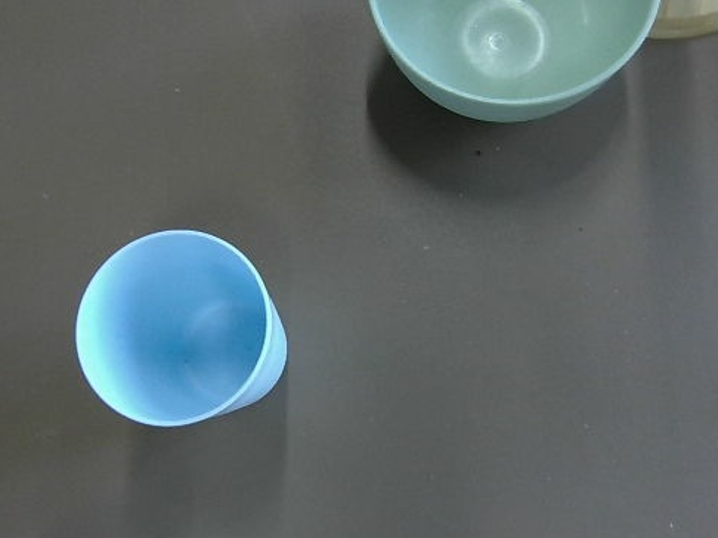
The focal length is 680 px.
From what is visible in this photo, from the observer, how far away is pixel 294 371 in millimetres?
341

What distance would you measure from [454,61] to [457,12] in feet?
0.093

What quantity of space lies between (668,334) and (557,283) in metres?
0.058

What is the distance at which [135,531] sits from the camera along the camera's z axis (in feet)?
1.077

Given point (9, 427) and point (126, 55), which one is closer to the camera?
point (9, 427)

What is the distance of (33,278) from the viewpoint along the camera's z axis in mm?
367

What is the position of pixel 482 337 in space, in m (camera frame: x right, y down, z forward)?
(0.061, 0.034, 0.335)

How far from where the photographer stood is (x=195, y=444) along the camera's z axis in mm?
336

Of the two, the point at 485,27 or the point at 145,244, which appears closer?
the point at 145,244

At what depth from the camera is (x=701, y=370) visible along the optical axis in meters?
0.320

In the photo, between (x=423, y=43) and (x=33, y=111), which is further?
(x=33, y=111)

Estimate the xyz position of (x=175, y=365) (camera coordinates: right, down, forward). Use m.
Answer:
(-0.091, 0.048, 0.340)

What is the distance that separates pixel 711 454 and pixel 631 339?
2.48 inches

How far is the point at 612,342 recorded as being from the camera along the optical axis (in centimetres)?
32.8

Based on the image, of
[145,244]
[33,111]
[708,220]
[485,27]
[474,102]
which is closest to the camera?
[145,244]

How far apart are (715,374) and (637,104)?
0.144 meters

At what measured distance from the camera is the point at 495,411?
325mm

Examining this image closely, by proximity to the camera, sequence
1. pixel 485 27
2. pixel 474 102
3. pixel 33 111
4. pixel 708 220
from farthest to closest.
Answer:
pixel 33 111
pixel 485 27
pixel 708 220
pixel 474 102

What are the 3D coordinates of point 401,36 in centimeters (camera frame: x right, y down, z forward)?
(2.1, -11.4, 34.0)

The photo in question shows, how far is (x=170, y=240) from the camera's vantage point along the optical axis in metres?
0.279

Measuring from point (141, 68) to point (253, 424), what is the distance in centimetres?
21.0

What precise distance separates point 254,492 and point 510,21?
27.6cm

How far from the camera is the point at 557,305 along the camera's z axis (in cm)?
33.5
